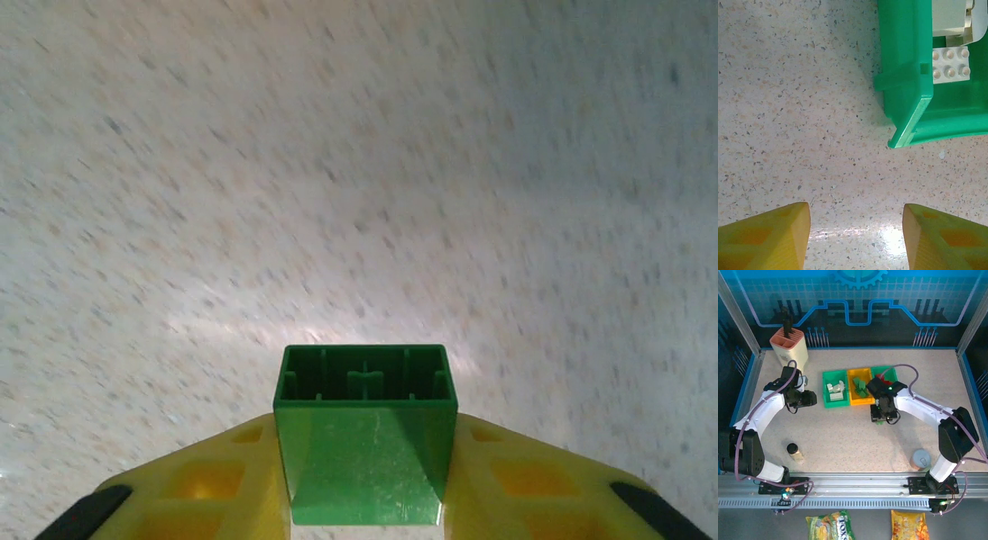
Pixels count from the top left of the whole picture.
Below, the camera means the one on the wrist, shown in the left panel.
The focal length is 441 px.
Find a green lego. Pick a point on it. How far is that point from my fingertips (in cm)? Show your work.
Where the fingertips would meet: pixel (367, 437), depth ≈ 9.3 cm
Green lego: pixel (365, 432), depth ≈ 8.3 cm
Forward = object depth - fingertip depth = 8.3 - 9.3 = -1.0 cm
Right of the fingertips ≈ -0.1 cm
Down from the fingertips ≈ -0.5 cm
Straight-line distance = √(forward² + right² + down²) = √((-1.0)² + (-0.1)² + (-0.5)²) = 1.1 cm
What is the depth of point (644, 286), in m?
0.16
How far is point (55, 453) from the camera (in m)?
0.22
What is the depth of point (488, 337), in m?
0.17
